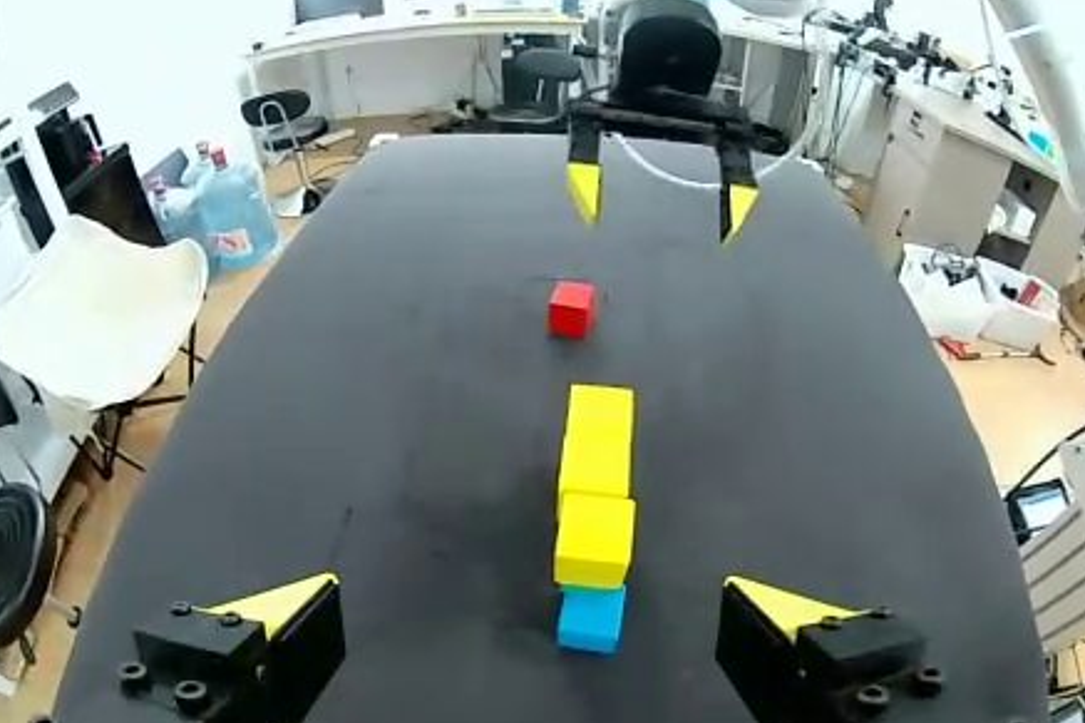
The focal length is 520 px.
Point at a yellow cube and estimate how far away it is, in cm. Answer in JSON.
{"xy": [594, 542], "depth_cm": 20.5}
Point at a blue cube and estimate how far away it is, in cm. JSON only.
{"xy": [589, 617], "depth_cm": 23.8}
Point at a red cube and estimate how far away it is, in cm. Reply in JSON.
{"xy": [572, 306], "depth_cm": 39.5}
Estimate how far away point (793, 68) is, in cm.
218.0
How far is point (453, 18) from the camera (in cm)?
198.8
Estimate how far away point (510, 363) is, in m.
0.397
